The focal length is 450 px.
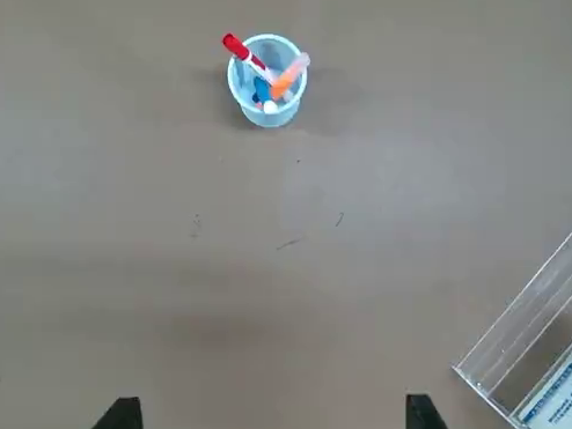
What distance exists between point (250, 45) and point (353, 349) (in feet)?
1.360

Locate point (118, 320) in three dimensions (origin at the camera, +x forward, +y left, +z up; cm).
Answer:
(62.2, 23.2, -14.9)

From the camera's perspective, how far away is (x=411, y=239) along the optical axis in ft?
2.002

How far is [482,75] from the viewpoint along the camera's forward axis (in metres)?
0.606

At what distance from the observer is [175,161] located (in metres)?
0.618

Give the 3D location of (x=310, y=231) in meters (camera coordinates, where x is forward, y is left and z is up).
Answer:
(0.614, -0.035, -0.024)

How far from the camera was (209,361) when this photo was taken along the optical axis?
2.031ft

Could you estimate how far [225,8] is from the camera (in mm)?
615

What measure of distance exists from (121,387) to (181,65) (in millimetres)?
453

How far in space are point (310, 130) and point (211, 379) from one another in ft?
1.224

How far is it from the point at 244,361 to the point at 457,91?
47.2 centimetres

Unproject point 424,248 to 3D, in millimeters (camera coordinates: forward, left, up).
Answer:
(610, -191, -47)

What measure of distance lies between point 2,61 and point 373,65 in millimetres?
497

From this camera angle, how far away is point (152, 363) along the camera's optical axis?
621 millimetres

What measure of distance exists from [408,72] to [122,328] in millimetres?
527

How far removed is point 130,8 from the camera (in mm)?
619

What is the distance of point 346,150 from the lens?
61.2 centimetres

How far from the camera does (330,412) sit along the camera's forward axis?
61.5cm
